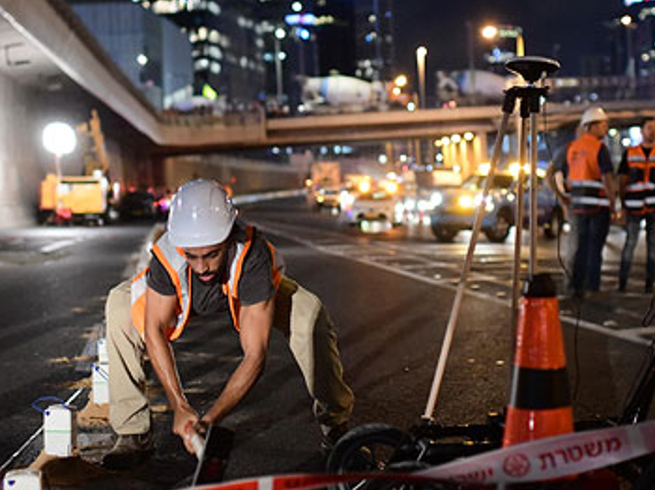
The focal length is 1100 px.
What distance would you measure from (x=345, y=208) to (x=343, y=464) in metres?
34.0

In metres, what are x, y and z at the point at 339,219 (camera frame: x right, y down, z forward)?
(0.45, -0.92, 39.89)

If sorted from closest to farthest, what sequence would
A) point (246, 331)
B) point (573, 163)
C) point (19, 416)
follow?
point (246, 331), point (19, 416), point (573, 163)

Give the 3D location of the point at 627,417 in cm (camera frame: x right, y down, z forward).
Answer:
(111, 64, 401)

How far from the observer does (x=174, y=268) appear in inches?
185

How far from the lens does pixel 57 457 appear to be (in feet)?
15.6

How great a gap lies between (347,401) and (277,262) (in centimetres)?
74

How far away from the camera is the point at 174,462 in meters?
5.09

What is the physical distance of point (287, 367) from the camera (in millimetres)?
7951

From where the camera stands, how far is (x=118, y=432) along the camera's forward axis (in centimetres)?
522

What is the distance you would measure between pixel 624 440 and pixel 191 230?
2033 millimetres

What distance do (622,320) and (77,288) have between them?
24.1ft

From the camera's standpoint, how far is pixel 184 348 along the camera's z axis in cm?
903

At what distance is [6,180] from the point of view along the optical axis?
1846 inches

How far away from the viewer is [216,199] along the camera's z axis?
4.50 m

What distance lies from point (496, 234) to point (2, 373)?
17139 millimetres

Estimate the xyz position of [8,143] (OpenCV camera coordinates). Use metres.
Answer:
(-13.73, -4.39, 47.82)

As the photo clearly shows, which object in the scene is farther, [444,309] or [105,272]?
[105,272]

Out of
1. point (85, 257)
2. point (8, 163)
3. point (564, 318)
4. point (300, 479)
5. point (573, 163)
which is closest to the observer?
point (300, 479)

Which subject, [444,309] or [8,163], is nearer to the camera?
[444,309]

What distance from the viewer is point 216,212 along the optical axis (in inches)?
175

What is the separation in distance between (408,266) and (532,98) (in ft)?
41.2

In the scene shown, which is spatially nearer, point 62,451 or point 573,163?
point 62,451
